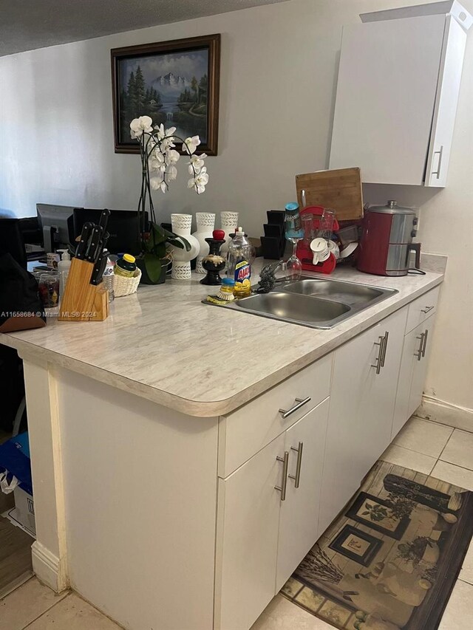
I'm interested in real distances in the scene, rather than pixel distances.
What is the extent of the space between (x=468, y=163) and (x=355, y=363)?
1329 millimetres

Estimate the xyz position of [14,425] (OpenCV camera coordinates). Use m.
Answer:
(-1.01, 0.51, 2.27)

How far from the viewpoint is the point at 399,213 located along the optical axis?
230 centimetres

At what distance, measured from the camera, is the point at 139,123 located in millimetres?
1837

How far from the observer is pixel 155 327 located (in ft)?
4.92

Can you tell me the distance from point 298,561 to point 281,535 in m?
0.23

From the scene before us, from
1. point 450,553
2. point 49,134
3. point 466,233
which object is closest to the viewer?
point 450,553

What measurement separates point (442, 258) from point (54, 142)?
3109mm

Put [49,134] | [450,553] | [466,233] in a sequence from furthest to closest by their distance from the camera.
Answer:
1. [49,134]
2. [466,233]
3. [450,553]

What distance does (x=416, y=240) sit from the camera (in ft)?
8.58

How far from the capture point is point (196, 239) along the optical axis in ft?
7.28

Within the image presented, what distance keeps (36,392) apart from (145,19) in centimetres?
264

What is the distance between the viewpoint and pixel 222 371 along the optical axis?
118 centimetres

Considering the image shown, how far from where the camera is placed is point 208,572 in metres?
1.17

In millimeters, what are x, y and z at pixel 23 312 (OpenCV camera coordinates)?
(-591, -8, 1378)

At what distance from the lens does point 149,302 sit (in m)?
1.79

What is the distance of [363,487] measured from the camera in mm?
2141

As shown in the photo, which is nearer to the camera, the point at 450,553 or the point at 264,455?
the point at 264,455

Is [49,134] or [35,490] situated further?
[49,134]

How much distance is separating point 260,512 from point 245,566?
13 cm

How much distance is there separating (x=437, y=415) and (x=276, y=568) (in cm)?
166

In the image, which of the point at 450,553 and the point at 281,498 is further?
the point at 450,553

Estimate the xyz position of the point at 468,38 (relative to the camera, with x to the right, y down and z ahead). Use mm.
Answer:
(1059, -1260, 2266)
